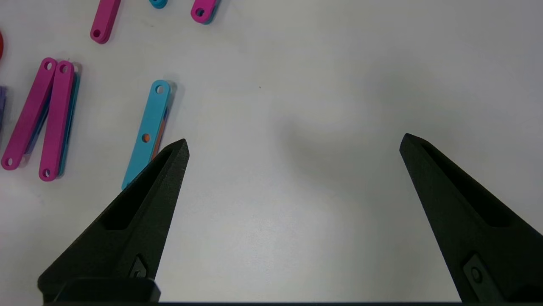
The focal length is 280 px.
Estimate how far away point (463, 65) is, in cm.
24.5
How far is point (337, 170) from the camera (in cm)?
25.3
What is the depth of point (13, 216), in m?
0.302
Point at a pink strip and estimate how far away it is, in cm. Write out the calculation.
Position in the image: (25, 126)
Edges: (7, 169), (53, 59)
Size in the image = sqrt((53 - 7)^2 + (169 - 59)^2) = 119 px
Actual size ≈ 12.8 cm
Distance = focal length * actual size / size in the image = 280 * 12.8 / 119 = 30.1 cm
